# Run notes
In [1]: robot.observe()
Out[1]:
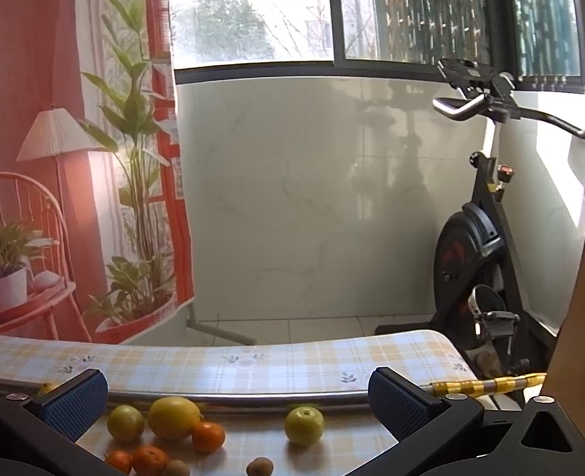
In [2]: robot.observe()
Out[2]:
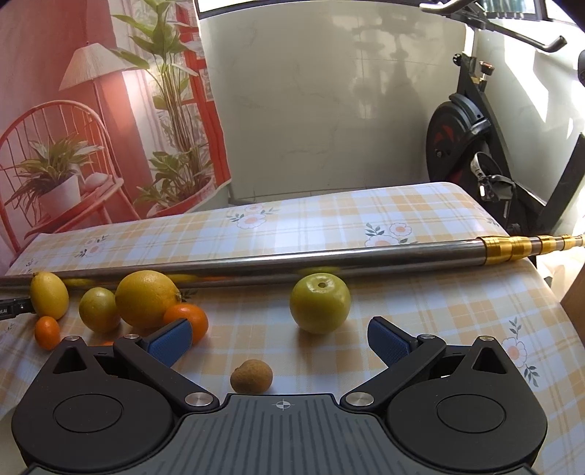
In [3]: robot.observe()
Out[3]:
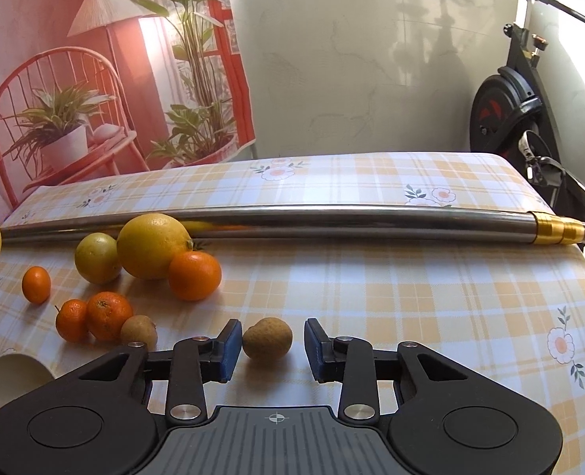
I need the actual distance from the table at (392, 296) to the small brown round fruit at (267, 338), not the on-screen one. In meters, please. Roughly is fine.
~0.09 meters
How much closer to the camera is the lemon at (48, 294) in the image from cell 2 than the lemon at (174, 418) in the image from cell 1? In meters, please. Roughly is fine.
0.18 meters
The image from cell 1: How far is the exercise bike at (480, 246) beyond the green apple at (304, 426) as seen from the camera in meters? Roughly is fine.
~0.72 meters
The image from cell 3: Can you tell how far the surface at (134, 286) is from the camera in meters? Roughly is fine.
~0.23 meters
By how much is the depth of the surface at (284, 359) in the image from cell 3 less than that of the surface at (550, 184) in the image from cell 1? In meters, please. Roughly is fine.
0.96 meters
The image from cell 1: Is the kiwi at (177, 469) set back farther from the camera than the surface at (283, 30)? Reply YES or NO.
NO
